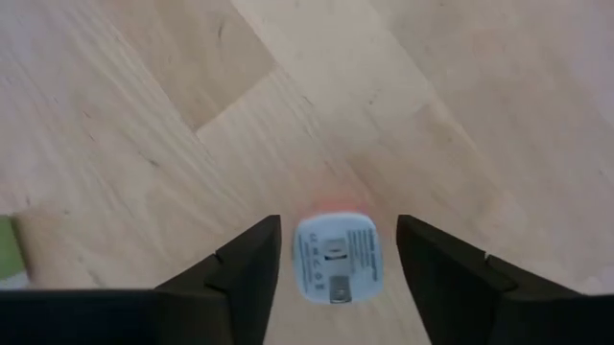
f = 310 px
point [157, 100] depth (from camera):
5.4 inches
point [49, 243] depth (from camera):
5.7 inches
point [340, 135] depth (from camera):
5.2 inches
